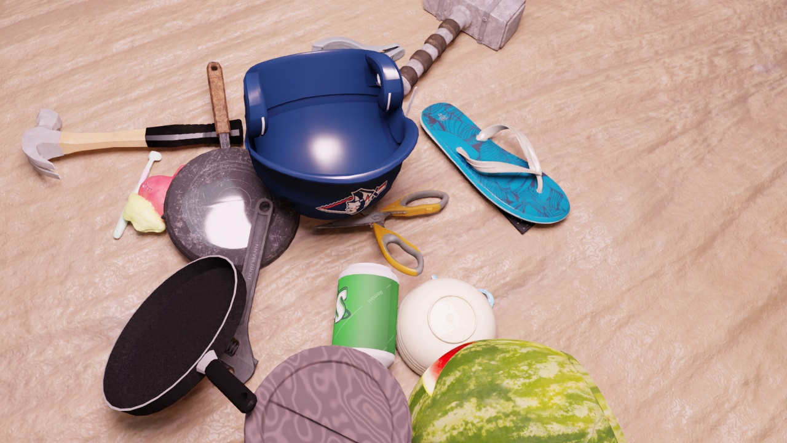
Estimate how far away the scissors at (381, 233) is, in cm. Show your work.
Edge pixels: (315, 229), (448, 195)
Real size parallel to the image plane ≈ 20.7 cm
Size in pixels = √((448 − 315)² + (229 − 195)²) = 137 px
Focal length ≈ 560 px
Depth = focal length × real size / size in pixels = 560 × 20.7 / 137 = 84.6 cm
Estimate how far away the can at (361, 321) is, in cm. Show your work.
Edge pixels: (378, 263), (369, 355)
Real size parallel to the image plane ≈ 12.9 cm
Size in pixels = √((378 − 369)² + (355 − 263)²) = 92 px
Depth = focal length × real size / size in pixels = 560 × 12.9 / 92 = 78.5 cm
